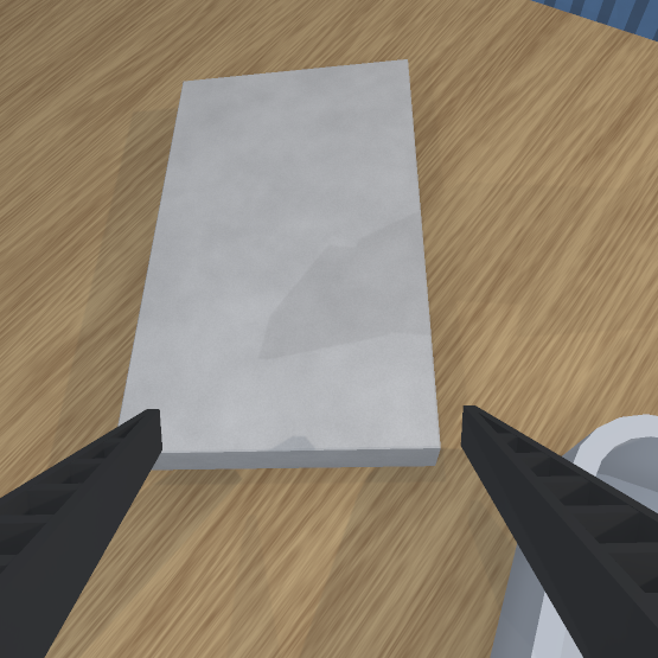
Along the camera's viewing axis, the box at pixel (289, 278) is 26 centimeters out.
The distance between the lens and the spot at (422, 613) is 22 centimeters.
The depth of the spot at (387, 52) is 38 centimeters.
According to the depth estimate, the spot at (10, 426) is 29 centimeters from the camera.
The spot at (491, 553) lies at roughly 23 centimeters from the camera.
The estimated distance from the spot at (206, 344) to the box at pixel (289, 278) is 5 centimeters.
